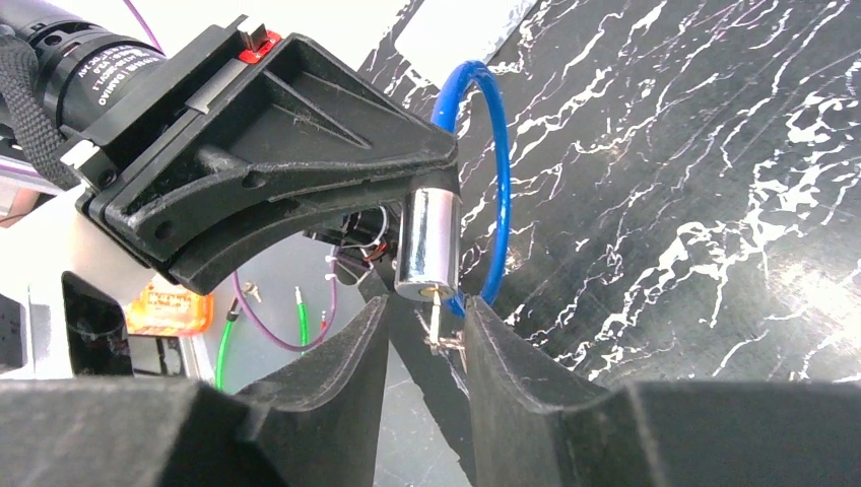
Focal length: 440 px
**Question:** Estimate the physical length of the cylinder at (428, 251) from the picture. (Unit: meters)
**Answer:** It's about 0.044m long.

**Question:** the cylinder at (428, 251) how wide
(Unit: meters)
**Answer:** Approximately 0.023m.

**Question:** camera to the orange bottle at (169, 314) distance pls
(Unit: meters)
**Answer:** 0.799m, roughly.

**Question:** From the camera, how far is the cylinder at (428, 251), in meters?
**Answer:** Approximately 0.165m.

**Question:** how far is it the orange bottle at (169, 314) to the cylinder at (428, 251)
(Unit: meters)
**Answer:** Just about 0.803m.

